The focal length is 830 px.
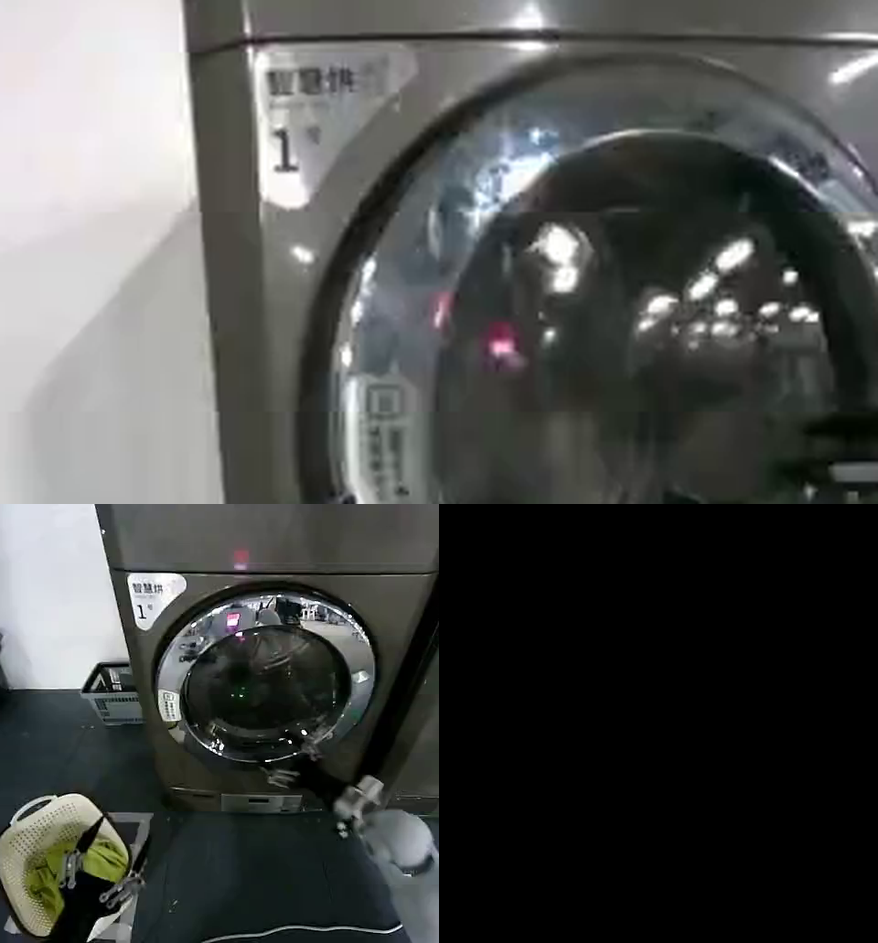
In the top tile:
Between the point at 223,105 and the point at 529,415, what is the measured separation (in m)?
0.35

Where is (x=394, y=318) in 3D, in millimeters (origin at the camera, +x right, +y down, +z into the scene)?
(-30, 49, 595)

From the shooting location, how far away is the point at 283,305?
622mm

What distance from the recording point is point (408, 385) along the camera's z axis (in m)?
0.58

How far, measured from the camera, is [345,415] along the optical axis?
0.57 metres

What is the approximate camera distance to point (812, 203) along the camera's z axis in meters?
0.71

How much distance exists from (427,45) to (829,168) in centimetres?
36.5

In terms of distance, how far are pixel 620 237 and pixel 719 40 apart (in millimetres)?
209

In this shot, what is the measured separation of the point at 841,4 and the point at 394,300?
55.0cm

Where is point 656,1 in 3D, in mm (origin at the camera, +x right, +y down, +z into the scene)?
(198, -225, 755)

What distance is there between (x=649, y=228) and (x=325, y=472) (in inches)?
13.97

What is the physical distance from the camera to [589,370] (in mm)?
691

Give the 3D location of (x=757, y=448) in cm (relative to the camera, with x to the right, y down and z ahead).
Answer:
(28.3, 17.4, 70.4)

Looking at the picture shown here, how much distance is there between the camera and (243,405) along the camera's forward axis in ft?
2.05

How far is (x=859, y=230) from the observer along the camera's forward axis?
0.71 metres

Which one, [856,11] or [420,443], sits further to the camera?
[856,11]

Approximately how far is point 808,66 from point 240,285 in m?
0.56

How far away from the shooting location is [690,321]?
0.72m

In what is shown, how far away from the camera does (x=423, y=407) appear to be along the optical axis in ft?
1.89
